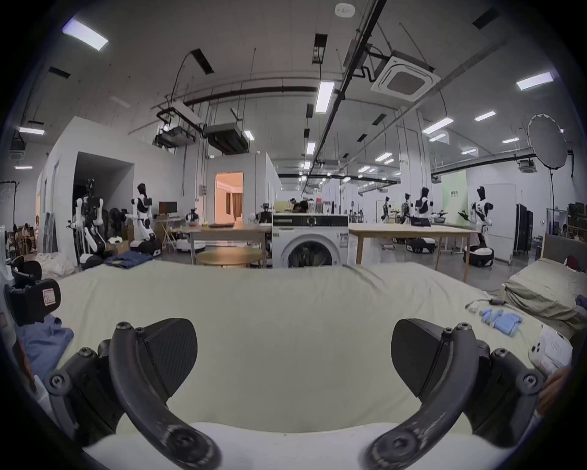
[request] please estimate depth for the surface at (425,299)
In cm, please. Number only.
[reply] 46
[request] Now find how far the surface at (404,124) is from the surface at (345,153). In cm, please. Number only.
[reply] 371
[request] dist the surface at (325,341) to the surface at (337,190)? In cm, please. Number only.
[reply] 784
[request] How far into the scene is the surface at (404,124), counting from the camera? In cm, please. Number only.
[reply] 493
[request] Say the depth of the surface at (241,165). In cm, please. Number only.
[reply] 587
